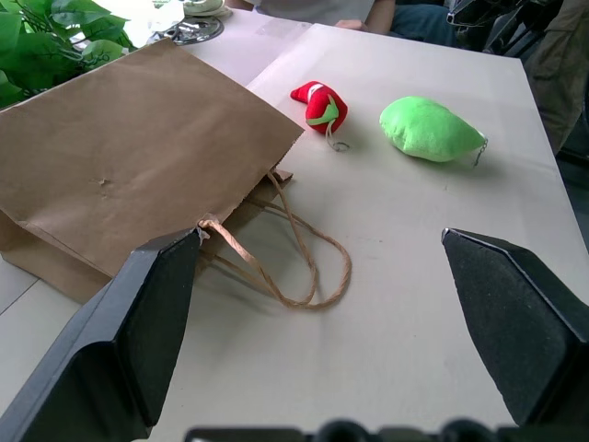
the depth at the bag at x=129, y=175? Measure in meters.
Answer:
I'd estimate 0.245 m.
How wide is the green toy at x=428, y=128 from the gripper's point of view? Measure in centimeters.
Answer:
I'd estimate 5.7 cm.
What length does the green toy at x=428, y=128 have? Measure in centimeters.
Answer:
Around 11.3 cm, longest side.
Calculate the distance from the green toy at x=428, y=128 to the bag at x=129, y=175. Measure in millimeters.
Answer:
It's about 273 mm.
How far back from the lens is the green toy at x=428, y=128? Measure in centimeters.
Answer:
Around 35.5 cm.
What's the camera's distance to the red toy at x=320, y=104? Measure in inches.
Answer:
The camera is 15.2 in from the red toy at x=320, y=104.
